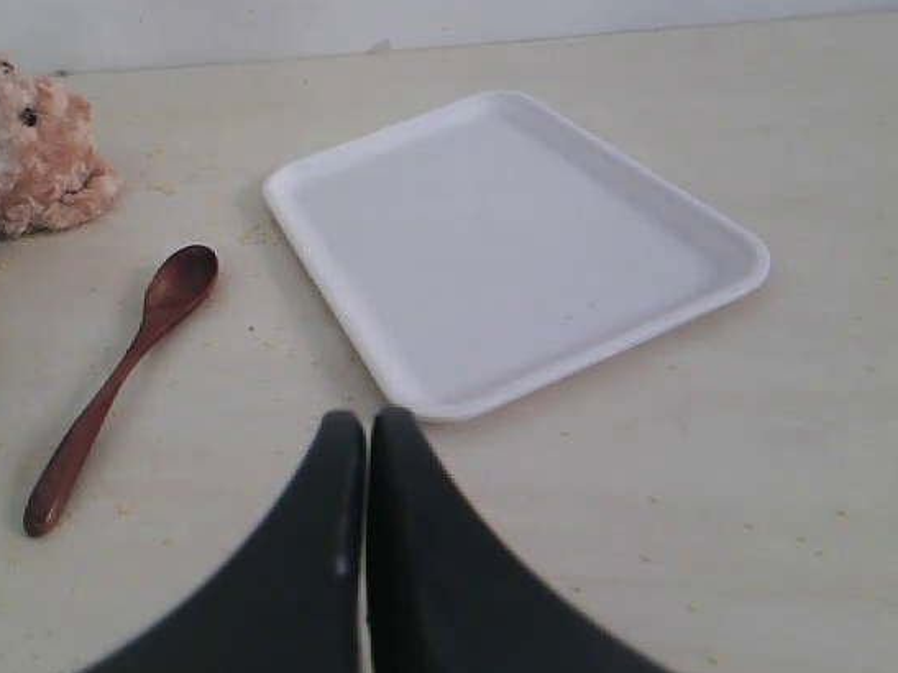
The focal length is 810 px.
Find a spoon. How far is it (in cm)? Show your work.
Pixel: (184, 278)
Edges: (23, 524), (206, 247)
Apparent size = sqrt((206 - 23)^2 + (524 - 247)^2) = 332 px
Physical size: about 17.6 cm
Depth = focal length * physical size / apparent size = 810 * 17.6 / 332 = 42.9 cm
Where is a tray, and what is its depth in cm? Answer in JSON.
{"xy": [486, 251], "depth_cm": 44.3}
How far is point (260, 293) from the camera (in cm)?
45.3
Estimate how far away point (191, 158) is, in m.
0.60
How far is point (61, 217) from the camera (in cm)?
54.1
